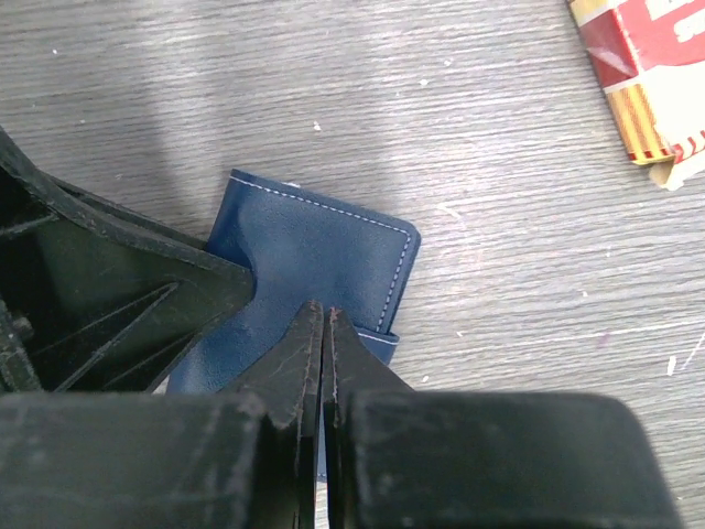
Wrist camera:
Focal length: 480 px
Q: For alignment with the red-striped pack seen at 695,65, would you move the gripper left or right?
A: Right, that's it.
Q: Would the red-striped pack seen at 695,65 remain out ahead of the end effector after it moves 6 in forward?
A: No.
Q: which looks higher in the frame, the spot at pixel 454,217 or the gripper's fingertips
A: In the frame, the spot at pixel 454,217 appears higher than the gripper's fingertips.
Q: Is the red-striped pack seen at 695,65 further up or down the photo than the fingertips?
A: The red-striped pack seen at 695,65 is further up in the photo.
